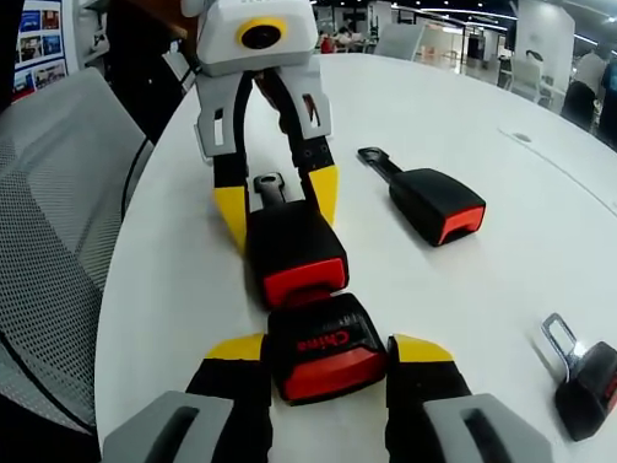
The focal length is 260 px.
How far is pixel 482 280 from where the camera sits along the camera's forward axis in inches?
5.99

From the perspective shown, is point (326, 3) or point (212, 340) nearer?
point (212, 340)

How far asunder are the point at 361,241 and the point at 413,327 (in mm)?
78

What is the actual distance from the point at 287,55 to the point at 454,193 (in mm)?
156

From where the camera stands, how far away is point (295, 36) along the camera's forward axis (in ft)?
0.38

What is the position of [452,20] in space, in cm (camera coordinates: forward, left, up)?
(403.9, -348.0, 520.6)

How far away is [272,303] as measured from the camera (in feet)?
0.46

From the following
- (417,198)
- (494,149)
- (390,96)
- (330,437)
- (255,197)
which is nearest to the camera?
(330,437)

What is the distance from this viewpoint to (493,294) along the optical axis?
0.14 m

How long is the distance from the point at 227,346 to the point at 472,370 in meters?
0.13

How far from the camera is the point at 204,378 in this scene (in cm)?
7.1

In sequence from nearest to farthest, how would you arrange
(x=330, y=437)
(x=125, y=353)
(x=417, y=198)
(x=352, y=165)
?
(x=330, y=437) < (x=125, y=353) < (x=417, y=198) < (x=352, y=165)

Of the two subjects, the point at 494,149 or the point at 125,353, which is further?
the point at 494,149

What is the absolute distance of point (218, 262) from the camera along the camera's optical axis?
0.617 feet

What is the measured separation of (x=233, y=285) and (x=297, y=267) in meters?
0.06

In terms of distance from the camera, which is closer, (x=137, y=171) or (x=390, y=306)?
(x=390, y=306)

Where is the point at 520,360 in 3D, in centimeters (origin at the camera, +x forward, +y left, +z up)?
(10.3, -12.7, -8.0)

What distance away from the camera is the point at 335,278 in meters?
0.14

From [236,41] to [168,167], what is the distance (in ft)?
0.89

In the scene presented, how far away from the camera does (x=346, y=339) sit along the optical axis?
4.15 inches

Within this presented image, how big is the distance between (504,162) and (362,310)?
32.5 centimetres

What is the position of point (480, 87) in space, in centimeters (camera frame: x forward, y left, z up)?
(72.9, -66.1, 55.6)

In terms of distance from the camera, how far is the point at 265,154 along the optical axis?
32.1 centimetres
